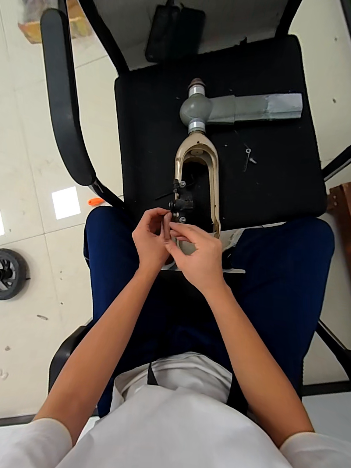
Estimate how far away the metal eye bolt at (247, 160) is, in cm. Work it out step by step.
Edge pixels: (248, 147), (244, 172)
Real span ~ 5.8 cm
Span in the image = sqrt((248 - 244)**2 + (172 - 147)**2) = 25 px
Focal length ~ 200 px
Distance from the camera = focal length * real span / span in the image = 200 * 5.8 / 25 = 46.4 cm
